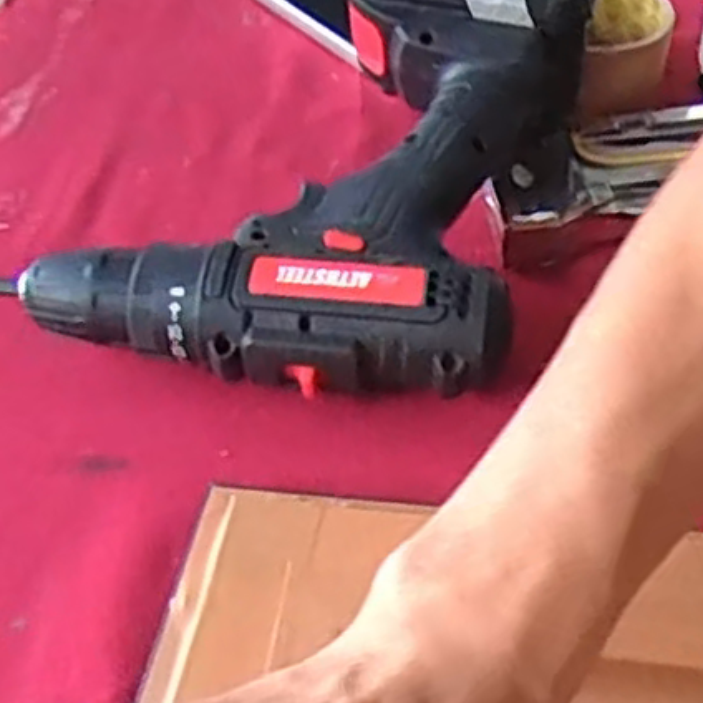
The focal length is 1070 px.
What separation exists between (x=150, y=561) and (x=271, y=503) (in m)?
0.047

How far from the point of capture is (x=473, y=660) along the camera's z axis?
23.4 cm

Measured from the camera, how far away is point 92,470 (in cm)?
39.7

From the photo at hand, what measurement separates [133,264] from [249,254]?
4.5 cm

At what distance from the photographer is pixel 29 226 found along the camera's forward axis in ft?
1.641

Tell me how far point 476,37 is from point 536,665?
0.295 m

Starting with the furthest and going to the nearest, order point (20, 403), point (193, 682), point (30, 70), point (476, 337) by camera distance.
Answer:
point (30, 70), point (20, 403), point (476, 337), point (193, 682)

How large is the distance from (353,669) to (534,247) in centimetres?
25.5

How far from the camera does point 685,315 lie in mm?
264

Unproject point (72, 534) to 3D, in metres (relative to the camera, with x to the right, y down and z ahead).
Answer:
(-0.096, 0.063, 0.379)

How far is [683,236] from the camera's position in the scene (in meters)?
0.273

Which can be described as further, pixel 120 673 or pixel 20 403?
pixel 20 403

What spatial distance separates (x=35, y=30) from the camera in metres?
0.618

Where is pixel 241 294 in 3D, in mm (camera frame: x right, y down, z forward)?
(-40, -21, 389)

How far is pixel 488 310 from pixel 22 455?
179 millimetres

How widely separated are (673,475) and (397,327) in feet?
0.479

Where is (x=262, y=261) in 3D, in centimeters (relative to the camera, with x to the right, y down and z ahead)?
(-3.2, -3.3, 39.2)

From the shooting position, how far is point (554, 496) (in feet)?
0.824

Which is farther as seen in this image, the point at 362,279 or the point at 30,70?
the point at 30,70

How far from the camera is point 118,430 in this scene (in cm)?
40.4

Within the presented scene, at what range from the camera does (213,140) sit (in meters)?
0.529

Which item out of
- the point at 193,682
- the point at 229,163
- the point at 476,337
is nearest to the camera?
the point at 193,682

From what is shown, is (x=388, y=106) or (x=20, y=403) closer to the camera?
(x=20, y=403)
